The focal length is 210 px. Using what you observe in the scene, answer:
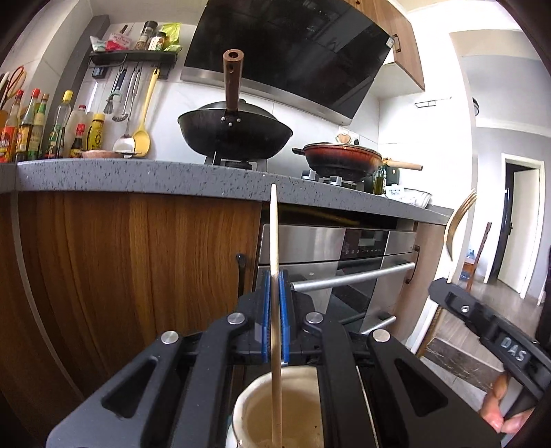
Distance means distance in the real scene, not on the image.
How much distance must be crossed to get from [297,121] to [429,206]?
0.846 metres

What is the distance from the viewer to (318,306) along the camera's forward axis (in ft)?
1.561

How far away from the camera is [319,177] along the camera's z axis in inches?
33.42

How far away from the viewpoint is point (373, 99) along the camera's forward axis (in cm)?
117.1

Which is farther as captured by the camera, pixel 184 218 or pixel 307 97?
pixel 307 97

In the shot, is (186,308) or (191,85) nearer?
(186,308)

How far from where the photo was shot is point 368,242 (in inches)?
20.07

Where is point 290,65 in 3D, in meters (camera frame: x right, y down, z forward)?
(0.078, -0.712, 0.744)

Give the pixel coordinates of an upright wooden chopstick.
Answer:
(274, 241)

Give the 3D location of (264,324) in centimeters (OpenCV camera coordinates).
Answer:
(-0.3, 3.8, 7.6)

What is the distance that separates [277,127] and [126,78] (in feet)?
2.197

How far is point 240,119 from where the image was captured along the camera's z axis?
0.460m

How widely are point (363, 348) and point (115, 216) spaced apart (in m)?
0.331

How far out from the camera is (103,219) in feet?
0.794

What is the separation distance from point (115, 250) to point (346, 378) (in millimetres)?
338

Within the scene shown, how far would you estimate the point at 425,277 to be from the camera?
79.7 centimetres

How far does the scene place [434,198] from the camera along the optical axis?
2.957 feet

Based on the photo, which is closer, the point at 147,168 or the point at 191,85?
the point at 147,168
